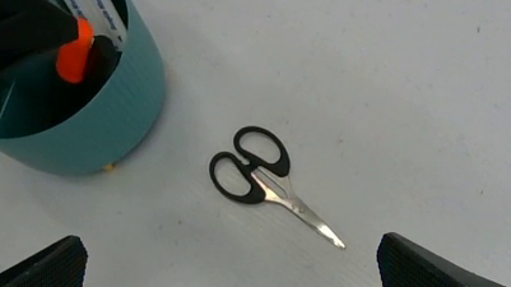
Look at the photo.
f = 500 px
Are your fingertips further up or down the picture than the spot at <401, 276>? up
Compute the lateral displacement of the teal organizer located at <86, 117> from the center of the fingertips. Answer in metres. left 0.095 m
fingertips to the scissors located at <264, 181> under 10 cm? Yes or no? no
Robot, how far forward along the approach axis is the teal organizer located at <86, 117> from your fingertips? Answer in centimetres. 15.2 cm
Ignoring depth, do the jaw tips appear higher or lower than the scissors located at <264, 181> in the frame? lower
